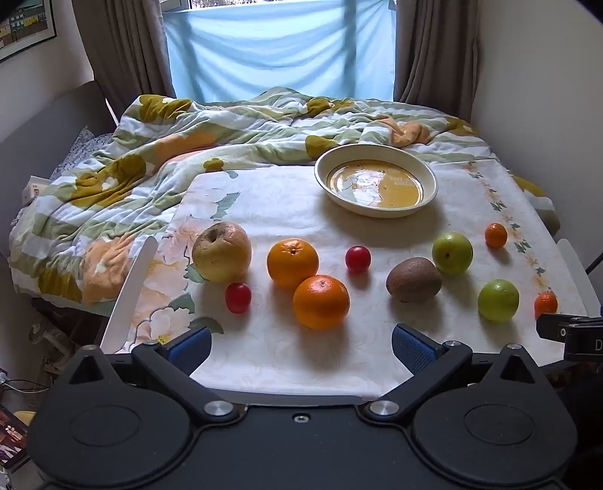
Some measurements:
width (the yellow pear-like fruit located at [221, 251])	6.9 centimeters
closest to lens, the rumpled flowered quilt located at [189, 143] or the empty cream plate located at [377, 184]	the empty cream plate
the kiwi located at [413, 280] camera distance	28.1 centimeters
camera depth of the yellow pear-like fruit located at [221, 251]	29.3 centimeters
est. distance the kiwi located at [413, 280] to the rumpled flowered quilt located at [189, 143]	92.3 centimeters
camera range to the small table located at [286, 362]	26.8 centimeters
